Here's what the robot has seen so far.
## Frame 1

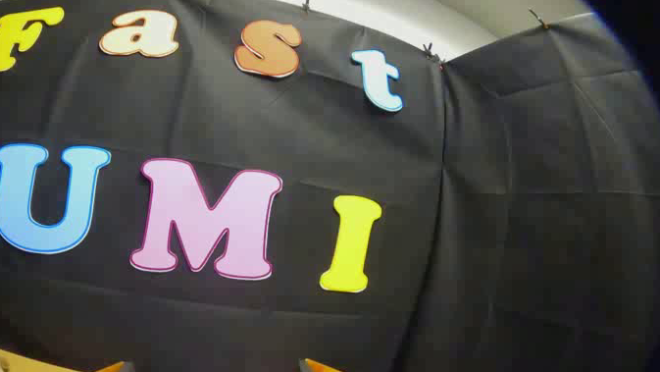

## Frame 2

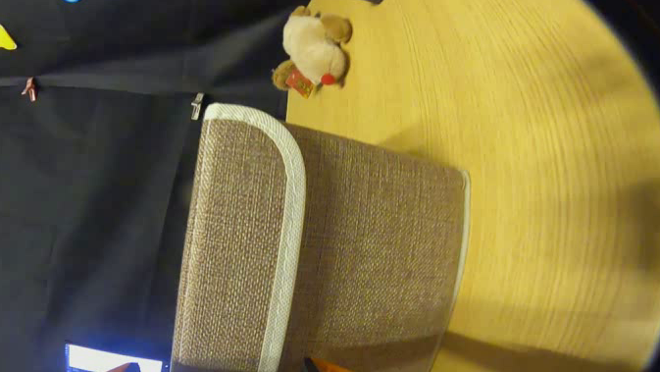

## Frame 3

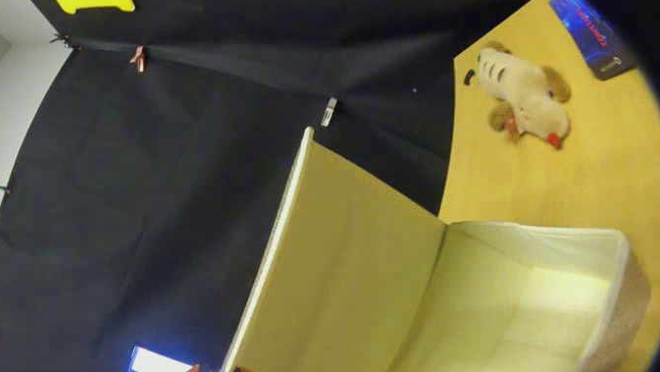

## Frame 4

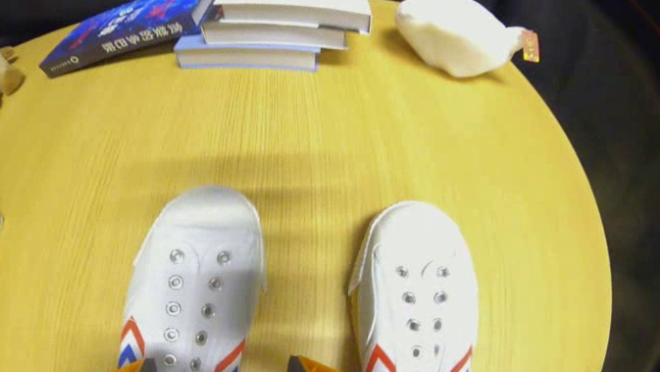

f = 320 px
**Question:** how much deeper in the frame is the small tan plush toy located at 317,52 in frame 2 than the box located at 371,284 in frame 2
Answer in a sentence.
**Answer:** The depth gap between the box located at 371,284 in frame 2 and the farther small tan plush toy located at 317,52 in frame 2 is 26.5 cm.

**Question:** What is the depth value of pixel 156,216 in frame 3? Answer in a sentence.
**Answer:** The camera sees pixel 156,216 in frame 3 at a depth of 88.6 cm.

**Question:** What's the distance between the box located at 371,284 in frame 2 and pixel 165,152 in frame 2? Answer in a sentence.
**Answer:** The vector from the box located at 371,284 in frame 2 to pixel 165,152 in frame 2 has a length of 99.4 cm.

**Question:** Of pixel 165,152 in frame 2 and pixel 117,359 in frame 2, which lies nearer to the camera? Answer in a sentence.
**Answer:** For pixel 165,152 in frame 2 versus pixel 117,359 in frame 2, closer to the camera is pixel 117,359 in frame 2.

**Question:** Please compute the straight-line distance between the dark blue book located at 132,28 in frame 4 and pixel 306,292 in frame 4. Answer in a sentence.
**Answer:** The segment joining the dark blue book located at 132,28 in frame 4 and pixel 306,292 in frame 4 has a length of 39.5 cm.

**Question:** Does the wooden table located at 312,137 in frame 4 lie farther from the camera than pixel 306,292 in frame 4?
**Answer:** Yes

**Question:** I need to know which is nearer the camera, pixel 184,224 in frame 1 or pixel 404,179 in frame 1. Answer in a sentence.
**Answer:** Between pixel 404,179 in frame 1 and pixel 184,224 in frame 1, the nearer to the camera turns out to be pixel 184,224 in frame 1.

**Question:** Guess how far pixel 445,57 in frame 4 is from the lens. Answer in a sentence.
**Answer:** Relative to the camera, pixel 445,57 in frame 4 sits at a depth of 35.7 cm.

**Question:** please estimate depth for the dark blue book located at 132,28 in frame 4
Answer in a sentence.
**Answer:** The picture puts the dark blue book located at 132,28 in frame 4 at a depth of 30.4 cm.

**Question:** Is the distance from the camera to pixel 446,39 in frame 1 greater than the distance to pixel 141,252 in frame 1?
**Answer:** Yes

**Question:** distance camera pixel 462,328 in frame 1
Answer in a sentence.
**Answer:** From where the picture was taken, pixel 462,328 in frame 1 is about 90.5 cm away.

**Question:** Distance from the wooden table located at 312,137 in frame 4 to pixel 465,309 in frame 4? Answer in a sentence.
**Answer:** Taking depth into account, pixel 465,309 in frame 4 and the wooden table located at 312,137 in frame 4 are 20.2 cm apart.

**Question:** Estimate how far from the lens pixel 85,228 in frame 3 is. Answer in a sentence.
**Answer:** The picture puts pixel 85,228 in frame 3 at a depth of 83.8 cm.

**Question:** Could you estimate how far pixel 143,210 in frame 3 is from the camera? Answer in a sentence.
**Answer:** From the lens, pixel 143,210 in frame 3 is about 89.1 cm away.

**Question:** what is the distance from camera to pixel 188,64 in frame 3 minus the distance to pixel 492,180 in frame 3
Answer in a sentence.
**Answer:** Compared with pixel 492,180 in frame 3, pixel 188,64 in frame 3 is farther from the lens by 56.3 cm.

